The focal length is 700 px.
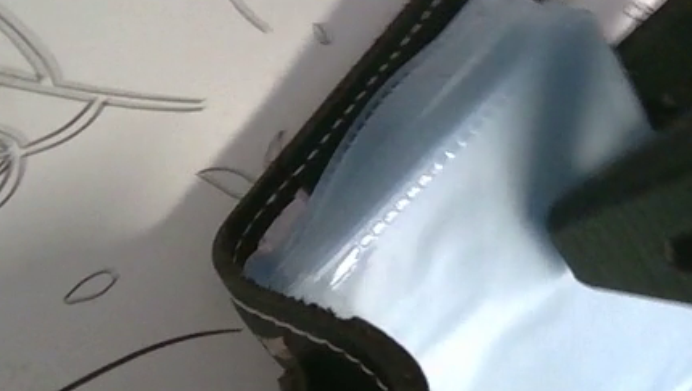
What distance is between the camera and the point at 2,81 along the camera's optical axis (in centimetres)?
8.8

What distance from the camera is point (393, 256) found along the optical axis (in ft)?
0.302

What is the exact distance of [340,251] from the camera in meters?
0.089

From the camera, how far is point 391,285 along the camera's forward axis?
9.2 cm

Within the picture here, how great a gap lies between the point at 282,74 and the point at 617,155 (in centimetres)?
5.1

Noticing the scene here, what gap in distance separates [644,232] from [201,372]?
0.064 meters

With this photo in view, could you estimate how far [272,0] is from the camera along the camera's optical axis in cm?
10.4

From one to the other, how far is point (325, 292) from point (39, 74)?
0.045 metres

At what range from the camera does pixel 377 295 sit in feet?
0.300

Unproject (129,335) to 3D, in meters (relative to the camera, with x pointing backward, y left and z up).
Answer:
(-0.096, 0.030, -0.019)

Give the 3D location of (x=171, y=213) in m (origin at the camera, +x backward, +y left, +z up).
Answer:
(-0.098, 0.024, -0.003)

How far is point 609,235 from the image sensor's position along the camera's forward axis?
0.298ft

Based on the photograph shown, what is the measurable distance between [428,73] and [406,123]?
0.010 m

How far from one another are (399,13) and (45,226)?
0.205ft

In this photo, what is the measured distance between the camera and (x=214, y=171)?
0.101 metres

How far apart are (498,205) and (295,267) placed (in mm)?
30

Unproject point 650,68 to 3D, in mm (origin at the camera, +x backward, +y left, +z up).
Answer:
(-105, -46, 19)

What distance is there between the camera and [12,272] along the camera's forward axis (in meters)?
0.089
